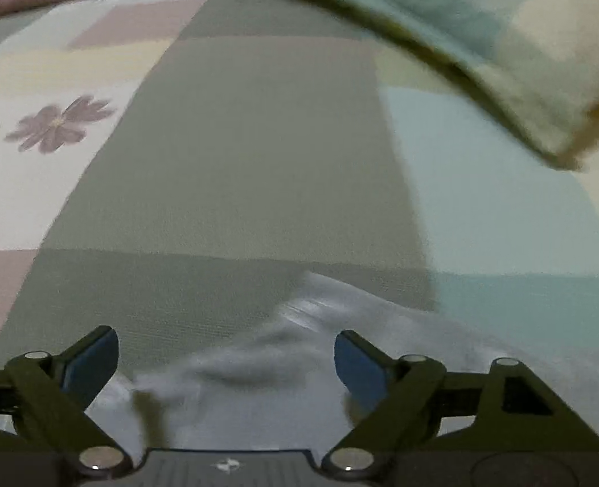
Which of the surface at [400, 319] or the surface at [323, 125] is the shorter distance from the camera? The surface at [400, 319].
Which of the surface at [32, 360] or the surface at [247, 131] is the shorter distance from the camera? The surface at [32, 360].
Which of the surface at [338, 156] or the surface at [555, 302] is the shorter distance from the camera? The surface at [555, 302].
